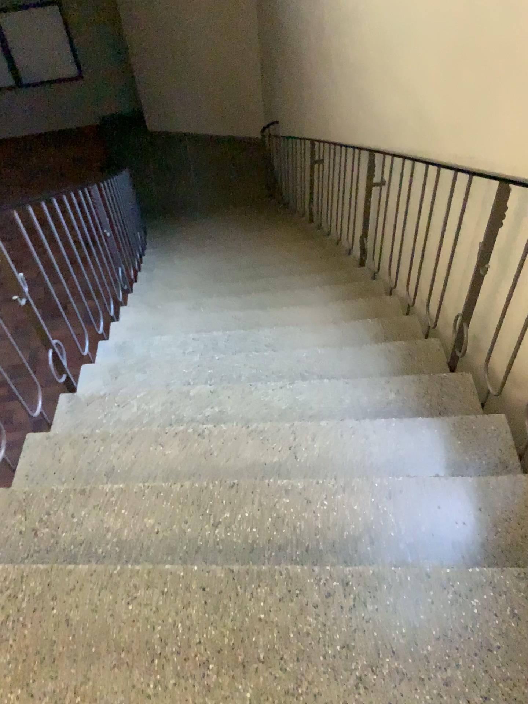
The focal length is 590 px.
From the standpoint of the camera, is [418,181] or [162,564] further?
[418,181]

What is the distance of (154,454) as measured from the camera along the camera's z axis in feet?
6.42

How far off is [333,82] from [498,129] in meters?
2.47

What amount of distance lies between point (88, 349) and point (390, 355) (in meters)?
1.38

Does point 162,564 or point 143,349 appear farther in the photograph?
point 143,349

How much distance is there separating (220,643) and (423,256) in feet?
6.78

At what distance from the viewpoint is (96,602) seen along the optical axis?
1310 mm

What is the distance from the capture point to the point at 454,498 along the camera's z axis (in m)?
1.61

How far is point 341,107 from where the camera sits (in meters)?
4.24

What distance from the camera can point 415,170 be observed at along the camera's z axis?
9.76ft

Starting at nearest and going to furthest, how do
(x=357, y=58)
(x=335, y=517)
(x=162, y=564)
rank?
(x=162, y=564) → (x=335, y=517) → (x=357, y=58)

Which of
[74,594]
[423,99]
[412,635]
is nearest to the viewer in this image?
[412,635]

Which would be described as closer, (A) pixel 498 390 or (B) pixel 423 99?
(A) pixel 498 390

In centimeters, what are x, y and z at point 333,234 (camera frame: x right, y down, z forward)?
(58, -92, 486)

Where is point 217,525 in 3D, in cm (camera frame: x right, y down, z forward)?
(-12, 49, 159)

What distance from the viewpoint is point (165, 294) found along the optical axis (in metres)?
3.75

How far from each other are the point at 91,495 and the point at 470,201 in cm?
170

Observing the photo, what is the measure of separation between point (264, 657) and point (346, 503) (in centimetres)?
50

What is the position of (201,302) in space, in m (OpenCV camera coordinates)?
(-0.38, -0.26, 3.56)

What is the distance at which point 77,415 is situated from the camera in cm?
222

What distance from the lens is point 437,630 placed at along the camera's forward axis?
123cm

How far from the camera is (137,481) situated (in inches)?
71.1

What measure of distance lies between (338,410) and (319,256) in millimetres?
2544
